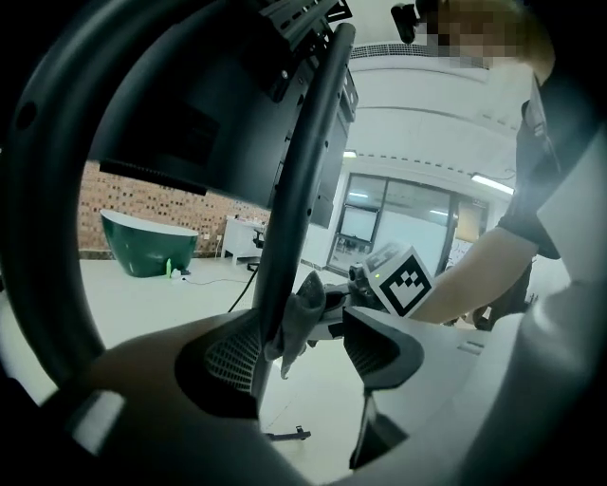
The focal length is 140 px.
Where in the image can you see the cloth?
[305, 308]

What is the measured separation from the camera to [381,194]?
3.212 meters

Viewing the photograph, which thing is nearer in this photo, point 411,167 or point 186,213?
point 186,213

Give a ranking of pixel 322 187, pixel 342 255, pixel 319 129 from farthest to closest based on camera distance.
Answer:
pixel 342 255 → pixel 322 187 → pixel 319 129

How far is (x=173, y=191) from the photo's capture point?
1.601m

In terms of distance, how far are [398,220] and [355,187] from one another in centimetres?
139.3

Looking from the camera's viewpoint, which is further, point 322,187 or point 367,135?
point 367,135

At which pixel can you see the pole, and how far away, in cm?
[299,170], 12.8 cm

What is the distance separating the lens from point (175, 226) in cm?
171.7

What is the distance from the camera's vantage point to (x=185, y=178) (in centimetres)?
12.5

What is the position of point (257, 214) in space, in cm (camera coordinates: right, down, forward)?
(-99.0, -56.8, 306.3)

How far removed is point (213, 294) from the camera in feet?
4.551

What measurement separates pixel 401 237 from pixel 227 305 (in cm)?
358.6

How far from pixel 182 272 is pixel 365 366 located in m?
2.193

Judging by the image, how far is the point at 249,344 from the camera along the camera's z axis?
7.2 centimetres

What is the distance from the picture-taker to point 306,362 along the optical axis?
0.935m

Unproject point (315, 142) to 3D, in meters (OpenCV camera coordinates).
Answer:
(0.013, -0.097, 0.128)

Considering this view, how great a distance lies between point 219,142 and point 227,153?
0.055 feet

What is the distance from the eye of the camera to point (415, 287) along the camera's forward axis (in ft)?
0.405
